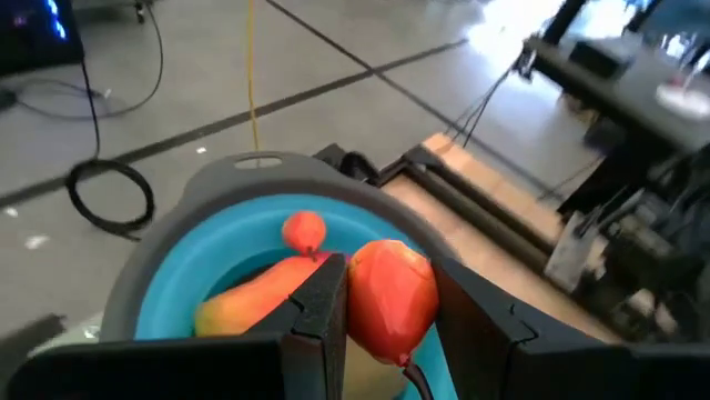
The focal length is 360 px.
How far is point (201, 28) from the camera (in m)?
2.465
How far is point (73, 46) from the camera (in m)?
1.879
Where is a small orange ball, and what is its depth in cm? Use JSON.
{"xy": [302, 229], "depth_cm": 24.3}
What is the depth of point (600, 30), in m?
0.900
